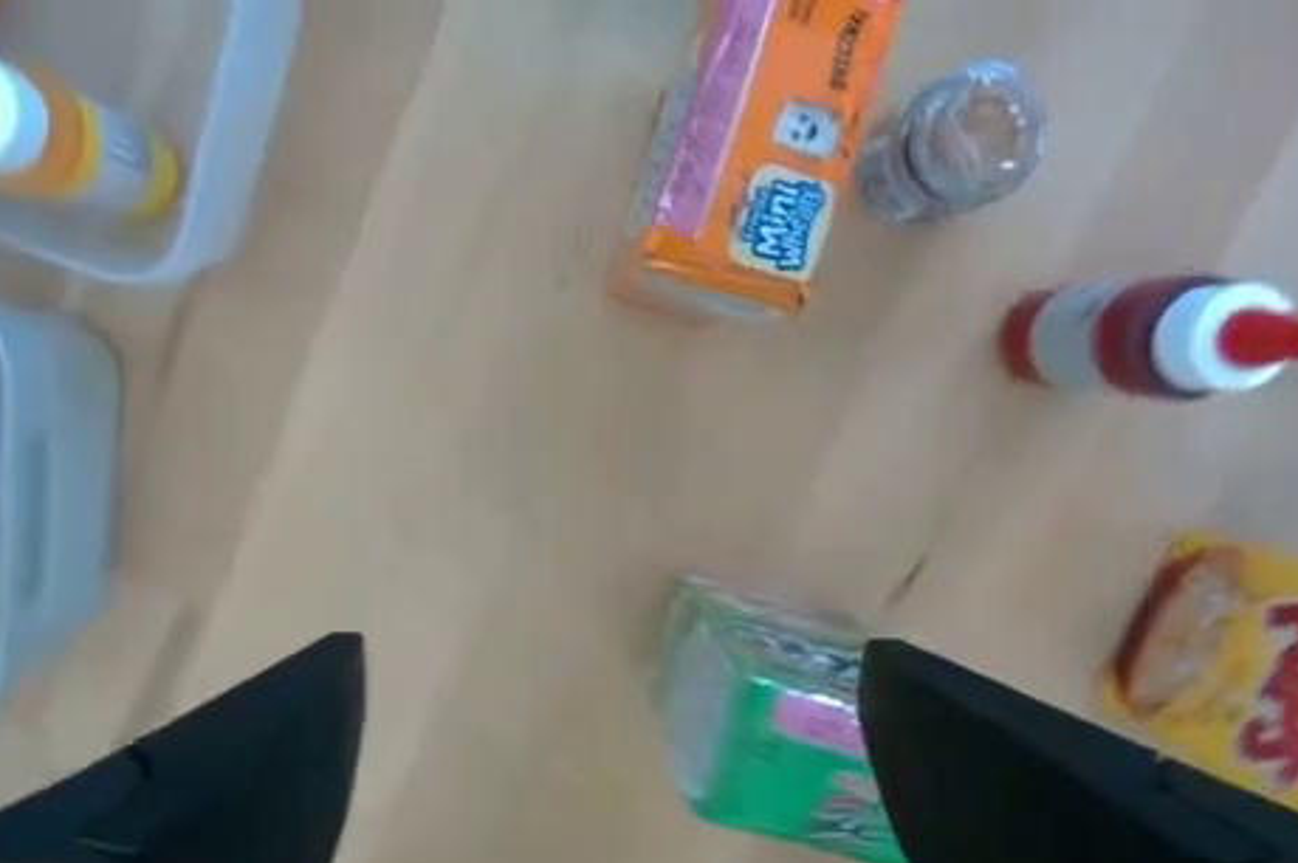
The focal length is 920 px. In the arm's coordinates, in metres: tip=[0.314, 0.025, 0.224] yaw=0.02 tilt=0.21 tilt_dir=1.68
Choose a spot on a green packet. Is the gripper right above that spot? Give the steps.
Green packet: at (757, 686)
Going straight down, the gripper lands at: (566, 483)
Gap right in the picture ≈ 0.045 m
Gap up in the picture ≈ -0.039 m
Picture right, in the arm's axes = (cos(yaw), sin(yaw)) = (cos(0.02), sin(0.02)) = (1.000, 0.020)
Picture up, in the arm's axes = (-sin(yaw), cos(yaw)) = (-0.020, 1.000)
Move = gap right × picture right + gap up × picture up = 0.045 × (1.000, 0.020) + (-0.039) × (-0.020, 1.000) = (0.046, -0.038) m
Goal = tip + move = (0.314, 0.025) + (0.046, -0.038) = (0.360, -0.013) m
Distance to move = √(0.046² + (-0.038)²) = 0.060 m
Lined up (within 0.02 m)? 0.060 ≥ 0.02, so no
